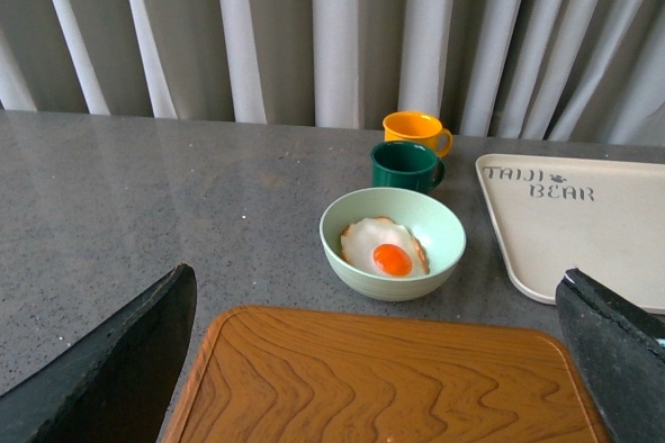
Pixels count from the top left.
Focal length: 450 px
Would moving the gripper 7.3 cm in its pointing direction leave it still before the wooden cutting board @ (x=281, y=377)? yep
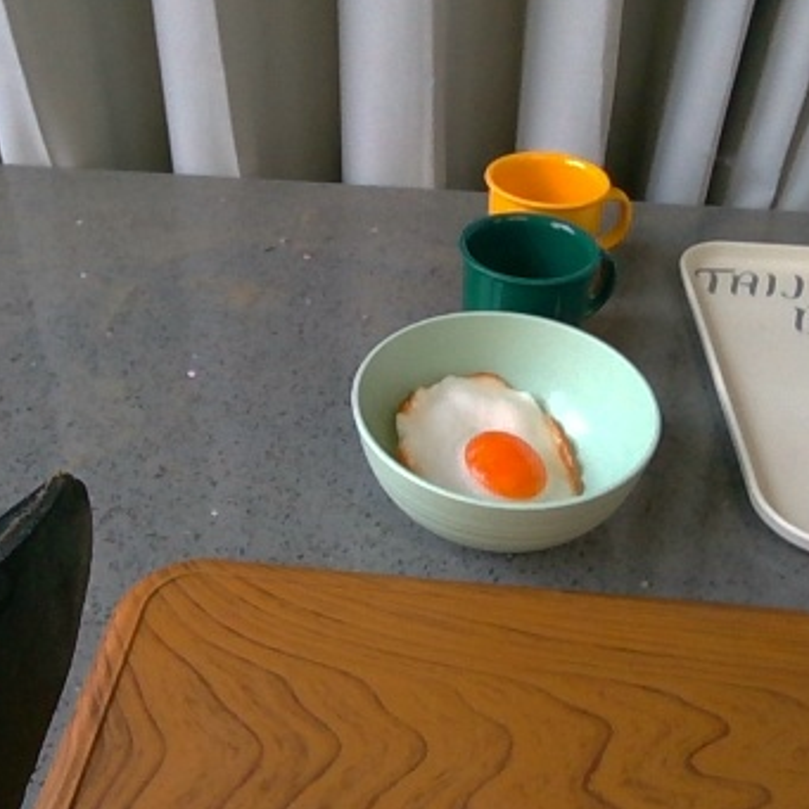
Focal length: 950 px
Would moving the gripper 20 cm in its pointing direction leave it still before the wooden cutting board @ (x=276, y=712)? nope
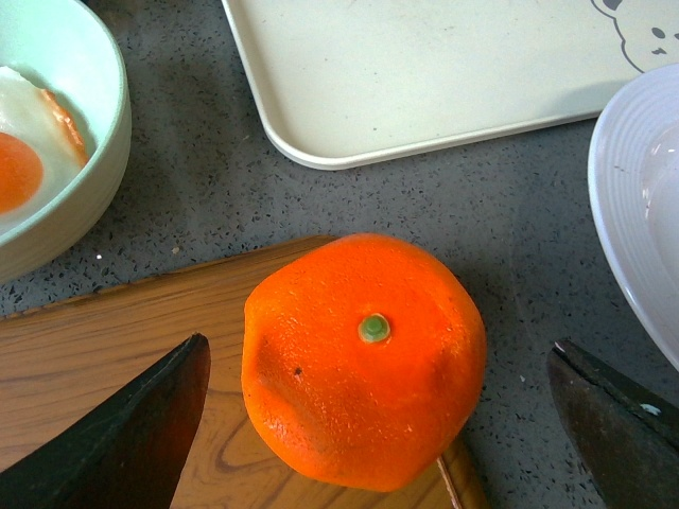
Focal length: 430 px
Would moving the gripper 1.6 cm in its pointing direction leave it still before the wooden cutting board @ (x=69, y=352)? yep
